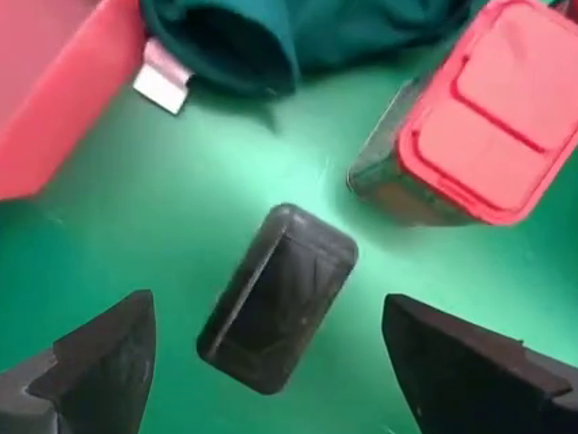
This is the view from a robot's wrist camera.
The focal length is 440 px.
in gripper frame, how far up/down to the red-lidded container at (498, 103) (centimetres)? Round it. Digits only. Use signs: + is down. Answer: -5
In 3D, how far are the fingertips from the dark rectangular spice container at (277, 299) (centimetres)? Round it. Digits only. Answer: 3
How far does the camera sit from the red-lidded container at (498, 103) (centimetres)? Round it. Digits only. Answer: 14
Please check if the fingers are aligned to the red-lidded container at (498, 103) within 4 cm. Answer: no
